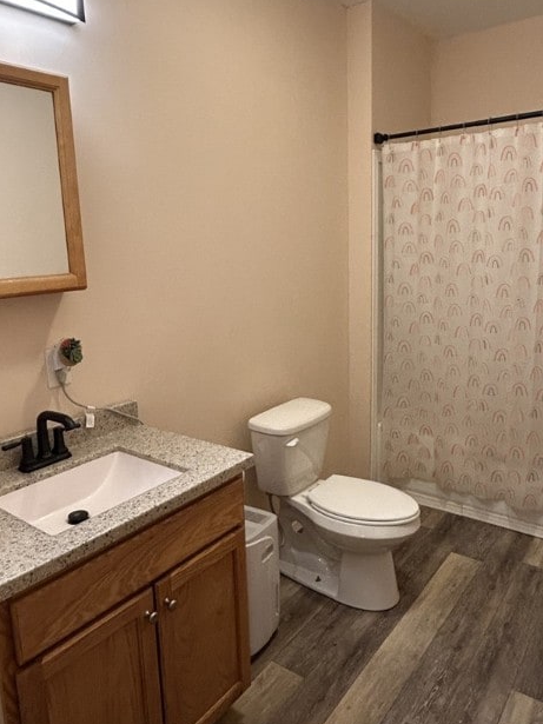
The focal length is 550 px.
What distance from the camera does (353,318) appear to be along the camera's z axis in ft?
9.59

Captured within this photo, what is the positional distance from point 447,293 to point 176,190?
1.49 m

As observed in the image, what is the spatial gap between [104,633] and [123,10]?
1737mm

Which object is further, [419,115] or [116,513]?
[419,115]

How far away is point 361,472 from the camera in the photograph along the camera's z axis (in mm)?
3080

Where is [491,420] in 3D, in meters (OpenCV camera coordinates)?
(1.08, 0.29, 2.71)

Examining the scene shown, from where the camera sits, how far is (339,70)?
8.55 ft

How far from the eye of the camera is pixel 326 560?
90.7 inches

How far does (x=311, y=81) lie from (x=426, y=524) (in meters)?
2.23

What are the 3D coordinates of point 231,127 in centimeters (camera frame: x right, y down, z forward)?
(-15, -90, 206)

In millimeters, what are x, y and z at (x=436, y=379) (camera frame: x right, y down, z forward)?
(849, 88, 2831)

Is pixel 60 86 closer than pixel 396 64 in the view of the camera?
Yes

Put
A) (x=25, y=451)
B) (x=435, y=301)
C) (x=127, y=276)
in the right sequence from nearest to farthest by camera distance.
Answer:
1. (x=25, y=451)
2. (x=127, y=276)
3. (x=435, y=301)

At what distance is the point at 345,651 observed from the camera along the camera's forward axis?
2.00 m

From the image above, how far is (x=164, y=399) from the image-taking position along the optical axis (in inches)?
76.0

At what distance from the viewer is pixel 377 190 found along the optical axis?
2773mm

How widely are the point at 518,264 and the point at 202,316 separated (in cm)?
148

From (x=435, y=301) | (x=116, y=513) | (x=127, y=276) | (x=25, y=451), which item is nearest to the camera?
(x=116, y=513)

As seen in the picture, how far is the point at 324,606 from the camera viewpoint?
224 cm

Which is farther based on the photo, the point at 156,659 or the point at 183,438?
the point at 183,438

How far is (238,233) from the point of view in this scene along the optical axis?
2.15 m

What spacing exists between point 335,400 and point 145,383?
4.27 feet

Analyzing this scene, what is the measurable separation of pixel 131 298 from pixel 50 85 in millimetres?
651
